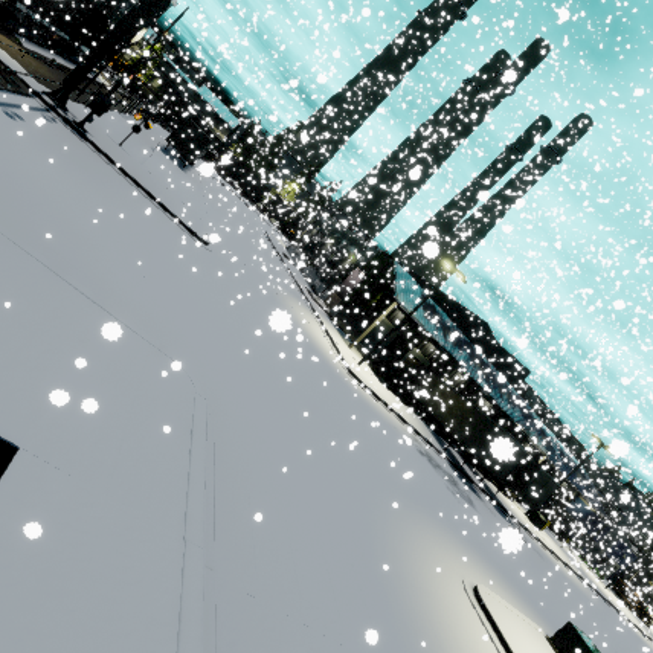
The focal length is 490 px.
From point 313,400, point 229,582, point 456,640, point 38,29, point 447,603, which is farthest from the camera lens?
point 38,29

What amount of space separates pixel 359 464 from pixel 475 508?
1509 centimetres

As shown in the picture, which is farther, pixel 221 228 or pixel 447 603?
pixel 221 228

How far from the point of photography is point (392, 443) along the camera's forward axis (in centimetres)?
2509

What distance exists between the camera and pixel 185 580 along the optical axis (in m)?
6.51

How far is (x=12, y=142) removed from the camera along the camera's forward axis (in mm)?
15236

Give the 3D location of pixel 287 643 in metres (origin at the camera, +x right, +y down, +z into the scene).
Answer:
(-0.55, 4.74, 7.59)

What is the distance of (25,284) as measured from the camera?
9005 millimetres

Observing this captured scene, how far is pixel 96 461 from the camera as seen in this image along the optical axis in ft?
22.9

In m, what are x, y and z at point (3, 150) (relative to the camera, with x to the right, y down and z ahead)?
(-9.12, -5.03, 14.14)

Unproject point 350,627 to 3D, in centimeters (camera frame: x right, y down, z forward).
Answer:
(47, 551, 920)

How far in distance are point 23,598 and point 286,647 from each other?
4126 mm

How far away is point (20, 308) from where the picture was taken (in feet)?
27.3

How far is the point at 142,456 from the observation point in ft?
25.7

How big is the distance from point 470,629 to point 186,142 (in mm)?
41342

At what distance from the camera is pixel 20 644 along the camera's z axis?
4.50 m

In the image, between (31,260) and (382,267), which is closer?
(31,260)

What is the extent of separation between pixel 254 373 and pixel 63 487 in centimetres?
1015

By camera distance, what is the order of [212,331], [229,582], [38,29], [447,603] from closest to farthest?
[229,582] → [447,603] → [212,331] → [38,29]

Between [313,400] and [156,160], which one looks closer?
[313,400]

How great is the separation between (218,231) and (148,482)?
29.0 meters

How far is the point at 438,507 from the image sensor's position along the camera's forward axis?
72.4ft

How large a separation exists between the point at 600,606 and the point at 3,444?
4757 centimetres
